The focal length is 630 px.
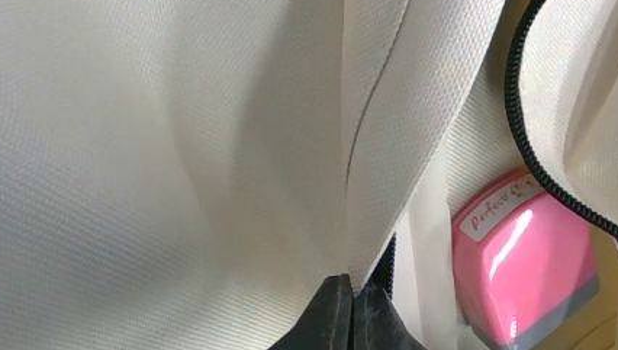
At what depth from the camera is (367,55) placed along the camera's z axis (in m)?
0.126

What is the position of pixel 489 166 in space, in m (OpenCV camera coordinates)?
(0.051, -0.002, 0.174)

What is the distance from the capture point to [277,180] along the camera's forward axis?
14.3cm

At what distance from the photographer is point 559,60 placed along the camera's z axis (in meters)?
0.163

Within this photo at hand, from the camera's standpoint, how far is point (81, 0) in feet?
0.389

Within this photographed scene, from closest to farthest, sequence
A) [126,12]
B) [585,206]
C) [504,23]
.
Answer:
[126,12] < [504,23] < [585,206]

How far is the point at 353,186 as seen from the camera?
0.132 metres

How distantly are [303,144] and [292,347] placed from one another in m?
0.058

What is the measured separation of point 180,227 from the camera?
5.42 inches

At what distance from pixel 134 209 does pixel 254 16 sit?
0.047m

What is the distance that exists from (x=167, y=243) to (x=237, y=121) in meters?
0.030

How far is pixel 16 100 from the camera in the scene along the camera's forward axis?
4.60 inches

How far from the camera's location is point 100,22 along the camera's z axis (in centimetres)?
12.1

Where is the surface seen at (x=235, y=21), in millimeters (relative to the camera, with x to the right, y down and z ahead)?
(-15, -32, 133)

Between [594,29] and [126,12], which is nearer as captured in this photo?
[126,12]

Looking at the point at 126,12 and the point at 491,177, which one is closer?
the point at 126,12

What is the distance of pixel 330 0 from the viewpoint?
0.138 metres

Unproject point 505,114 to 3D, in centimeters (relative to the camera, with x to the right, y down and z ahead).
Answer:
(5.3, -1.6, 16.5)

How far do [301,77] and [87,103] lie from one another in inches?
1.75

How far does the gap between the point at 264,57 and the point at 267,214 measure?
3.5cm

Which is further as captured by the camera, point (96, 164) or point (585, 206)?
point (585, 206)

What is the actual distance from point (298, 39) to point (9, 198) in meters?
0.065

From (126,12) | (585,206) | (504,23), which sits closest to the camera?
(126,12)
